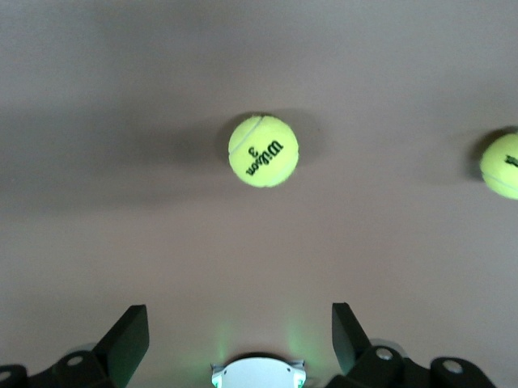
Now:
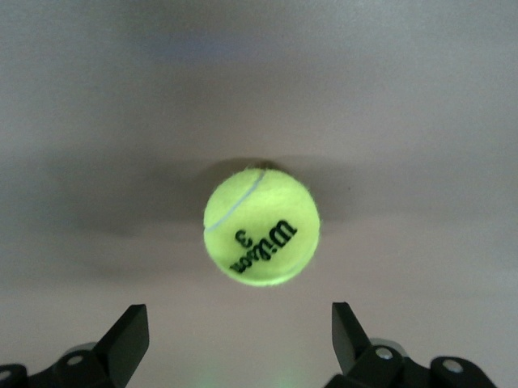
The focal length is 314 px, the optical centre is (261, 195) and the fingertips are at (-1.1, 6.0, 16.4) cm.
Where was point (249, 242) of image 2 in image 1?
[256, 153]
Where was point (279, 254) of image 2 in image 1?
[274, 160]
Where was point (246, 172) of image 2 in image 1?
[252, 117]
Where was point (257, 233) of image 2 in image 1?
[260, 148]
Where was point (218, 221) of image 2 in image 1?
[238, 145]
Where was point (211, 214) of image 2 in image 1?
[233, 142]
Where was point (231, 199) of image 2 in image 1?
[245, 131]
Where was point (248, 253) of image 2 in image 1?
[256, 160]
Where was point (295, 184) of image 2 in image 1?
[281, 123]
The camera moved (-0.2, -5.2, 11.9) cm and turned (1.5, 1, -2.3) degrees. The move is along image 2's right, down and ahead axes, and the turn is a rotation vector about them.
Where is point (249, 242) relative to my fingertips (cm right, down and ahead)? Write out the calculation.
In image 1: (256, 153)
Lens distortion: small
Without the rotation = (256, 153) rotated by (-1.5, -1, 2.3) degrees = (252, 161)
Parallax in y = 161 - 242 = -81 px
Pixels from centre = 161 - 195 = -34 px
Depth = (focal length × move down - pixels from centre × move ahead) / parallax = (314 × (-5.2) - (-34) × 11.9) / (-81) = (-1632.8 - (-404.6)) / (-81) = -1228.2 / (-81) = 15.2 cm
Right of the camera = (x - centre x) × depth / focal length = (249 - 261) × 15.2 / 314 = -0.6 cm
Down from the camera = (y - centre y) × depth / focal length = (242 - 195) × 15.2 / 314 = 2.3 cm
Offset = (right, down, depth) - fingertips = (-0.6, 2.3, 15.2) - (-1.1, 6.0, 16.4) = (0.5, -3.7, -1.2) cm
Would closing now pinch that exact spot? no
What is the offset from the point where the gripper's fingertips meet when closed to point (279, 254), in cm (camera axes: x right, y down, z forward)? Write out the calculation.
In image 1: (274, 160)
Lens distortion: small
Without the rotation = (274, 160) rotated by (-1.5, -1, 2.3) degrees = (270, 169)
Parallax in y = 169 - 254 = -85 px
Pixels from centre = 169 - 195 = -26 px
Depth = (focal length × move down - pixels from centre × move ahead) / parallax = (314 × (-5.2) - (-26) × 11.9) / (-85) = (-1632.8 - (-309.4)) / (-85) = -1323.4 / (-85) = 15.6 cm
Right of the camera = (x - centre x) × depth / focal length = (279 - 261) × 15.6 / 314 = 0.9 cm
Down from the camera = (y - centre y) × depth / focal length = (254 - 195) × 15.6 / 314 = 2.9 cm
Offset = (right, down, depth) - fingertips = (0.9, 2.9, 15.6) - (-1.1, 6.0, 16.4) = (2.0, -3.1, -0.8) cm
Would closing now pinch that exact spot? no
